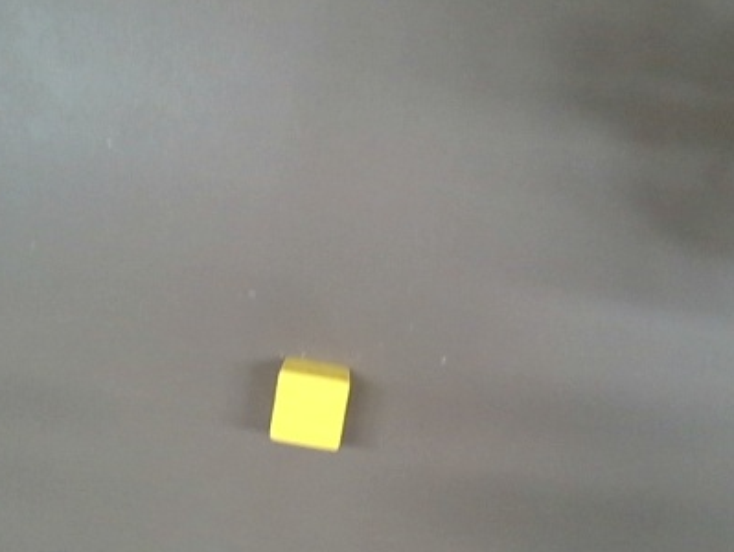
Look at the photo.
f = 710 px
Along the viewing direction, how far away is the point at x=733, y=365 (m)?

0.540

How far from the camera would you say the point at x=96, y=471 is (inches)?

21.1

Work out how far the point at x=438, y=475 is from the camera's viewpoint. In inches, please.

21.4

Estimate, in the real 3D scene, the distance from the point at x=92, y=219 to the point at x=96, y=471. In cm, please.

19.4

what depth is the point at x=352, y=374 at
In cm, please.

53.3

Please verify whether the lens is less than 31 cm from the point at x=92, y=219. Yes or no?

No.

